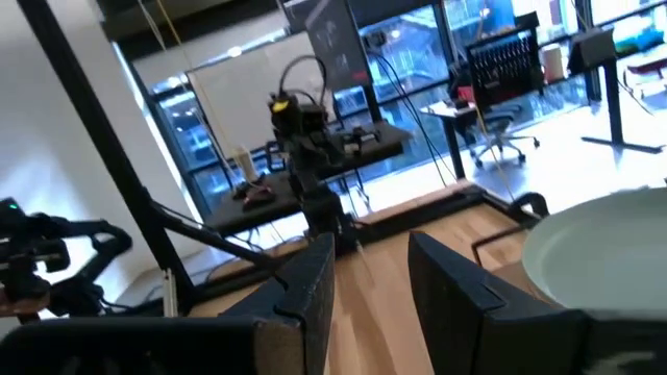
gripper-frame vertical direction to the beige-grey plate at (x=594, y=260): Down.
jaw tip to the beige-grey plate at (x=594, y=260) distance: 28.3 centimetres.
